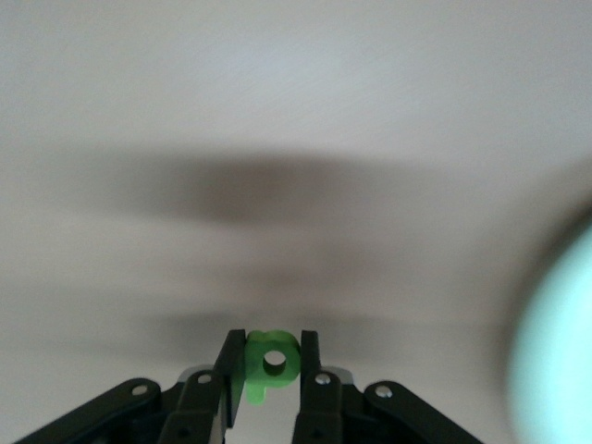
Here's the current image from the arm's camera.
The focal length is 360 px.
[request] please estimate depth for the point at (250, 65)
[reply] 15.3 cm, roughly.
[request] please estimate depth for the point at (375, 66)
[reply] 15.5 cm, roughly.
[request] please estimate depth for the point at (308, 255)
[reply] 17.4 cm, roughly.
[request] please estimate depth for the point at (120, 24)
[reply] 14.7 cm, roughly.
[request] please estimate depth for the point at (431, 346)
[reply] 18.7 cm, roughly.
